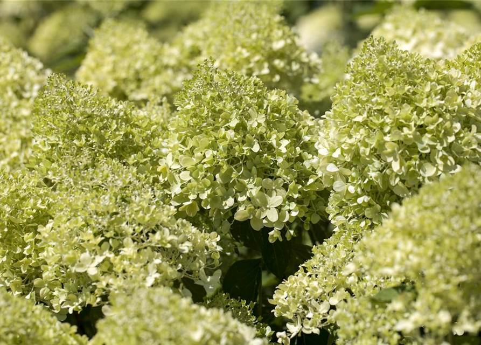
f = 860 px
(1) What's the actual width across the pale green hydrangea bloom at pixel column 116, row 239? Reply in plain English.
Solution: Width-wise, the pale green hydrangea bloom at pixel column 116, row 239 comes in at 13.5cm.
(2) How far is the pale green hydrangea bloom at pixel column 116, row 239 from where the picture was taken? Reply in plain English.
Solution: The distance from the camera to the pale green hydrangea bloom at pixel column 116, row 239 comes out to 66.2cm.
